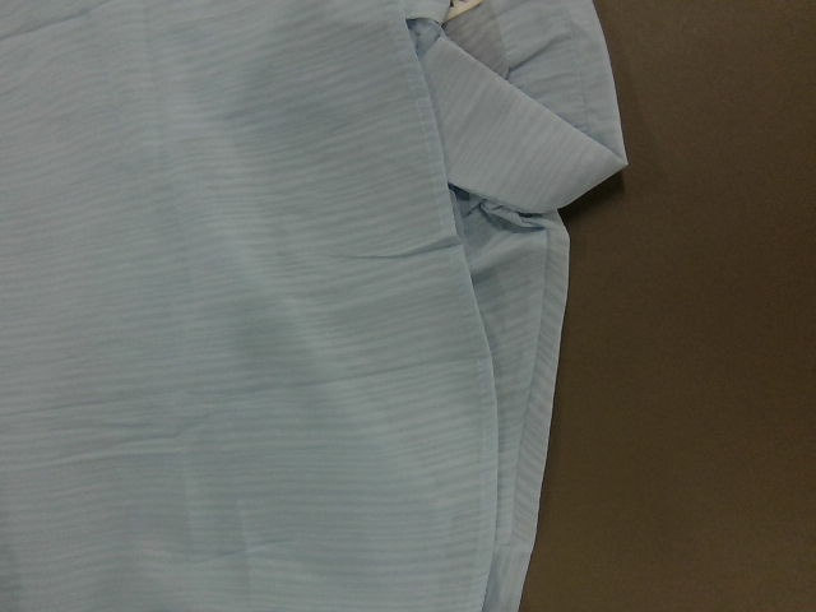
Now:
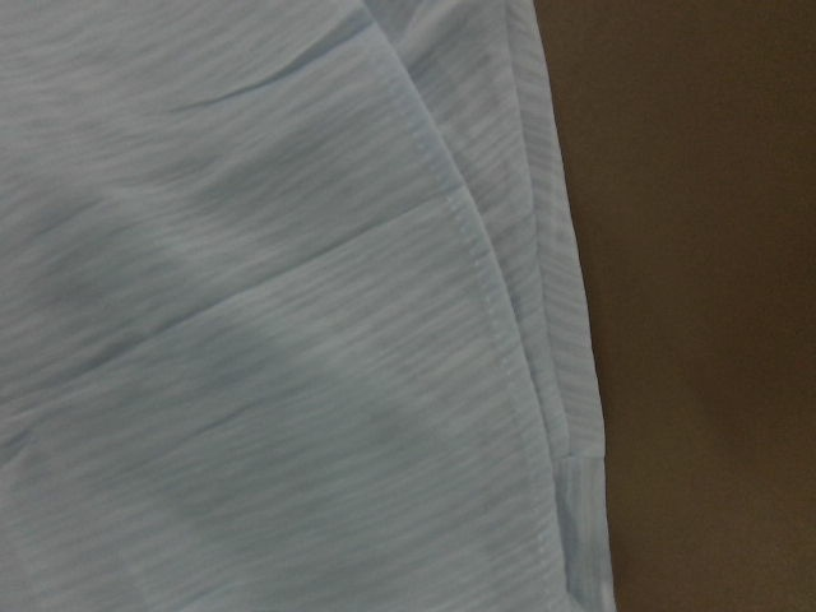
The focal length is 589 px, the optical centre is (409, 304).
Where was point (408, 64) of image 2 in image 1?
[476, 273]
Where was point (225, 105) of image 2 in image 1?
[362, 264]
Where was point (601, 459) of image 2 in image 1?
[525, 555]
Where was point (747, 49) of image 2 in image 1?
[704, 326]
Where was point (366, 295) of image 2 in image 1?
[412, 404]
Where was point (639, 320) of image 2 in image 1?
[577, 478]
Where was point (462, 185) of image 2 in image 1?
[488, 356]
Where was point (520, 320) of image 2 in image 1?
[501, 452]
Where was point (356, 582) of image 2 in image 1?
[359, 570]
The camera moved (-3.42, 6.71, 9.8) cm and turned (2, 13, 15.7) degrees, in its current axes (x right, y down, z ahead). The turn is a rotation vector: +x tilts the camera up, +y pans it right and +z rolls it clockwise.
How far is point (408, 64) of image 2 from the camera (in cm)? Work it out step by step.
In image 1: (476, 273)
Lens distortion: small
Without the rotation = (476, 273) rotated by (-2, -13, -15.7) degrees = (335, 295)
Shift in y = 295 - 64 = 231 px
Pixels from centre = 295 - 304 = -9 px
Depth = (focal length * move down - pixels from centre * move ahead) / shift = (589 * 6.71 - (-9) * 9.8) / 231 = (3952.19 - (-88.2)) / 231 = 4040.39 / 231 = 17.5 cm
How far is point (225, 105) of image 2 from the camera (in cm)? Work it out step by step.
In image 1: (362, 264)
Lens distortion: small
Without the rotation = (362, 264) rotated by (-2, -13, -15.7) degrees = (218, 317)
Shift in y = 317 - 105 = 212 px
Pixels from centre = 317 - 304 = 13 px
Depth = (focal length * move down - pixels from centre * move ahead) / shift = (589 * 6.71 - 13 * 9.8) / 212 = (3952.19 - 127.4) / 212 = 3824.79 / 212 = 18.0 cm
